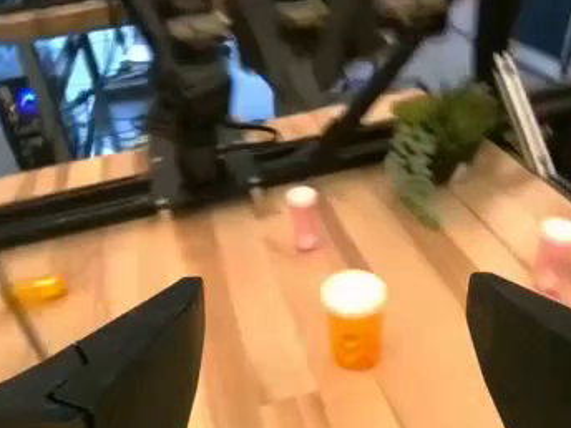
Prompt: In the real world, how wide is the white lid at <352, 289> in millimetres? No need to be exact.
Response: 46

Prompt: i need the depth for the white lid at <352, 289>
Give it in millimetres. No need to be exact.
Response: 391

